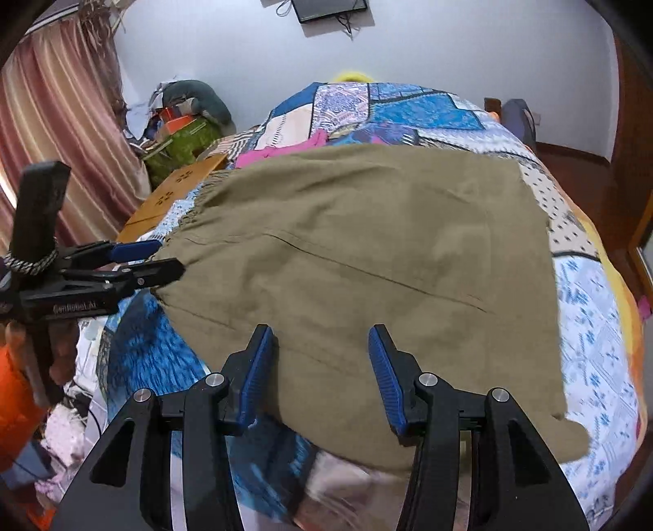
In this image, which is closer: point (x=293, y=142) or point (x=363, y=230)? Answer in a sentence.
The closer one is point (x=363, y=230).
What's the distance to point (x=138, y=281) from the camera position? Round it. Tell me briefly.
About 14 centimetres.
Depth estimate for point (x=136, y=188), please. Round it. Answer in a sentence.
The depth is 135 centimetres.
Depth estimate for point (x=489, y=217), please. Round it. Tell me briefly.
Roughly 17 centimetres from the viewpoint.
